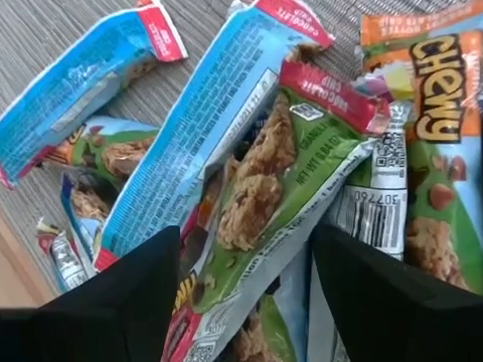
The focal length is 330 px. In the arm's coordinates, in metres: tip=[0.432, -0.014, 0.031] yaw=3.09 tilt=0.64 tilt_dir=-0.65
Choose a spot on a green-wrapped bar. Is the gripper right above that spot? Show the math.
Green-wrapped bar: pixel (262, 191)
Where the gripper would land: (248, 237)
Offset right in the picture ≈ 0.006 m
Offset up in the picture ≈ 0.015 m
Picture right, in the arm's axes = (cos(yaw), sin(yaw)) = (cos(3.09), sin(3.09)) = (-0.999, 0.052)
Picture up, in the arm's axes = (-sin(yaw), cos(yaw)) = (-0.052, -0.999)
Move = offset right × picture right + offset up × picture up = 0.006 × (-0.999, 0.052) + 0.015 × (-0.052, -0.999) = (-0.007, -0.015) m
New position = tip + move = (0.432, -0.014) + (-0.007, -0.015) = (0.425, -0.029) m
Length of the move = √((-0.007)² + (-0.015)²) = 0.017 m
Lined up (within 0.02 m)? 0.017 < 0.02, so yes
